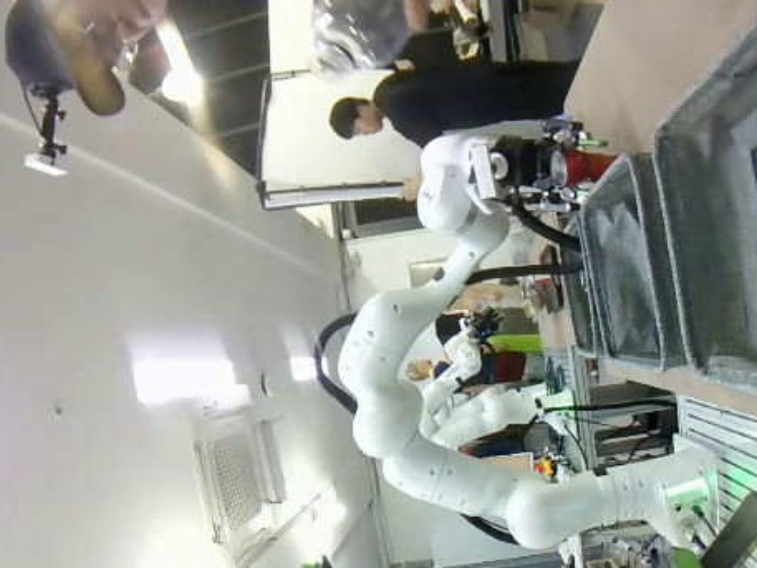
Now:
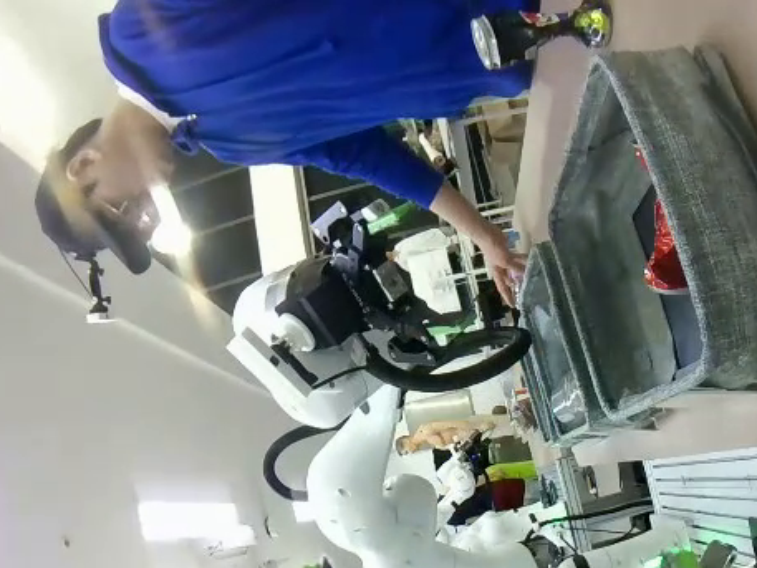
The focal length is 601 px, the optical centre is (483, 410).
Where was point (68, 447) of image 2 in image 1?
[64, 309]
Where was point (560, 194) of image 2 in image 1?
[679, 112]
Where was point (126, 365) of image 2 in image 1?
[128, 219]
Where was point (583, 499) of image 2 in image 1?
[589, 387]
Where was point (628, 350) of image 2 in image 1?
[722, 301]
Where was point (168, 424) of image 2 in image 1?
[168, 280]
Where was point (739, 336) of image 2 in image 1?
out of view
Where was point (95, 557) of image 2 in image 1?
[87, 422]
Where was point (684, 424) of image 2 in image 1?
out of view
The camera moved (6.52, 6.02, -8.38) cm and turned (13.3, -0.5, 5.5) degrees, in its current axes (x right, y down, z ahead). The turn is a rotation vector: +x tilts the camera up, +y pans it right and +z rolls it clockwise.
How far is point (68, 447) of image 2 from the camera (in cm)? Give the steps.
Same point in image 1: (64, 309)
Lens distortion: too large to triangulate
Depth by eye ≈ 197.3 cm
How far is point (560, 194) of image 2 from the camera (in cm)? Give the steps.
Same point in image 1: (679, 112)
Lens distortion: too large to triangulate
Depth by eye ≈ 54.0 cm
